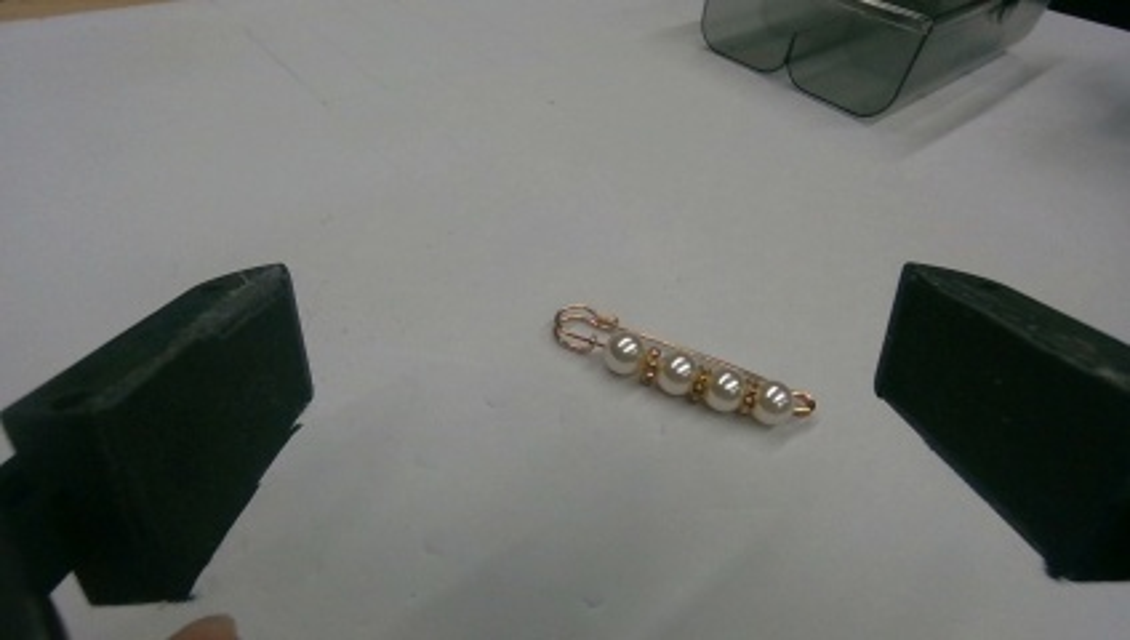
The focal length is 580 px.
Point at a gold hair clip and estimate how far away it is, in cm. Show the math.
Pixel: (696, 377)
Edges: (556, 321), (799, 417)
Size in pixels = √((799 − 556)² + (417 − 321)²) = 261 px
True size ≈ 7.3 cm
Distance from the camera = focal length × true size ÷ size in pixels = 580 × 7.3 ÷ 261 = 16.2 cm
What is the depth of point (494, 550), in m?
0.127
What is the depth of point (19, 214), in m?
0.189
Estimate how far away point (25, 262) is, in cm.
17.4
